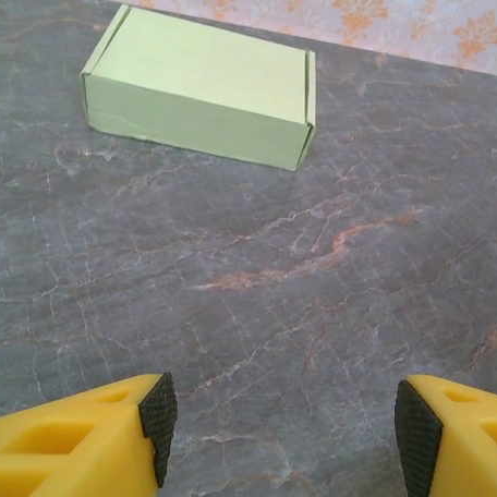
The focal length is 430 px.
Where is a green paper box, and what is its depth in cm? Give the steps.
Location: (168, 80)
Endpoints: (87, 61), (313, 117)
Size in the image = √((313 − 87)² + (117 − 61)²) = 233 px
Actual size ≈ 15.1 cm
Distance = focal length × actual size / size in the image = 430 × 15.1 / 233 = 27.9 cm
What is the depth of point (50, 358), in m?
0.196
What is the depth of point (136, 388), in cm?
8.1
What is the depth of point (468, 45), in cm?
48.7
